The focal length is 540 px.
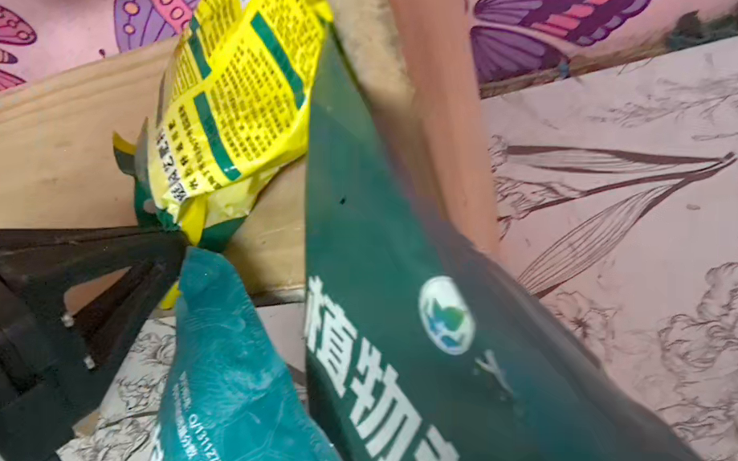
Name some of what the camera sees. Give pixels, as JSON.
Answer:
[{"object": "dark green plastic soil bag", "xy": [549, 419]}]

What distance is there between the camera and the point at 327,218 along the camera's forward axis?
6.57 inches

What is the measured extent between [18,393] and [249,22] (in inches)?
5.87

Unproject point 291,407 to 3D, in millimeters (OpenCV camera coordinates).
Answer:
(-28, 59, 186)

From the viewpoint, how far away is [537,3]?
0.535 meters

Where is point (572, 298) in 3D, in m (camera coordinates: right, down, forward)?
(0.155, 0.051, 0.422)

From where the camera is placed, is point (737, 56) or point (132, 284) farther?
point (737, 56)

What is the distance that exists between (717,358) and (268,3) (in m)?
0.353

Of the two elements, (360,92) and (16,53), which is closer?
(360,92)

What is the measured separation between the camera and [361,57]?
0.141 meters

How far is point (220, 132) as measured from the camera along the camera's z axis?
0.224 metres

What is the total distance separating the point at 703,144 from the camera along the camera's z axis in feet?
1.509

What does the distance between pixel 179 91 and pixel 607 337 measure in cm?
32.8

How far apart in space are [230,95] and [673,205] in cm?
36.6

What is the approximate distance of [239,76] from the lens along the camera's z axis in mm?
219

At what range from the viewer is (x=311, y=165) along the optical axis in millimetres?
177

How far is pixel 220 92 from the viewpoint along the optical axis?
0.225m

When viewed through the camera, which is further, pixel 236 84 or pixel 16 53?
pixel 16 53
